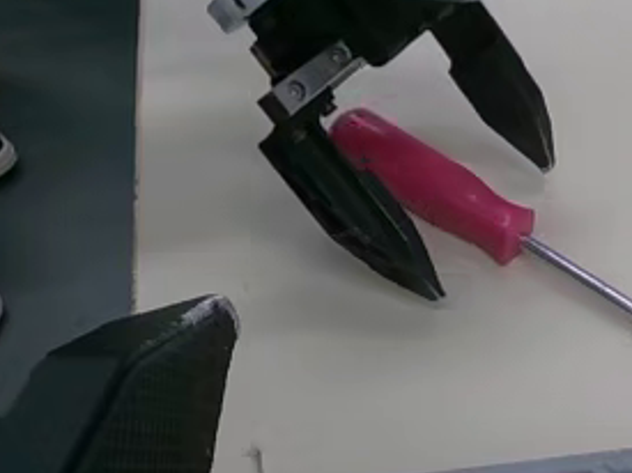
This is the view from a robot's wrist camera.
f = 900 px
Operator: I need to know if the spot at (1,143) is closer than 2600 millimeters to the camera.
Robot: yes
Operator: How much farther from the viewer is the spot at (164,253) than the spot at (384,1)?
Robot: approx. 60 millimeters
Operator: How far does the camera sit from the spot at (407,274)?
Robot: approx. 293 millimeters
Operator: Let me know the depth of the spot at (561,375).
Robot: approx. 277 millimeters
